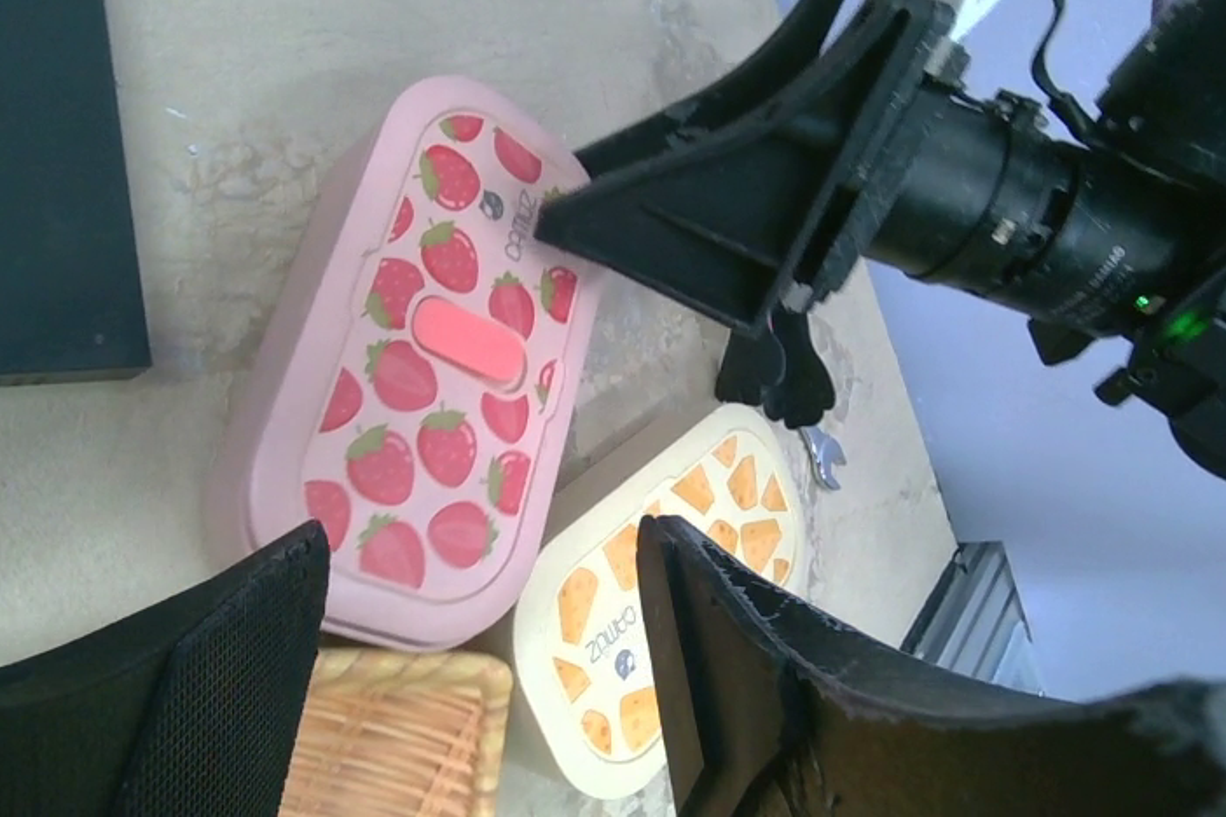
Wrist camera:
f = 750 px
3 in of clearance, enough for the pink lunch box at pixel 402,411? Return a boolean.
false
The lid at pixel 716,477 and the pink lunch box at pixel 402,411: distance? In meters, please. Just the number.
0.161
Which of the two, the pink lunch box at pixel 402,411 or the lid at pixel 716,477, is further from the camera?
lid
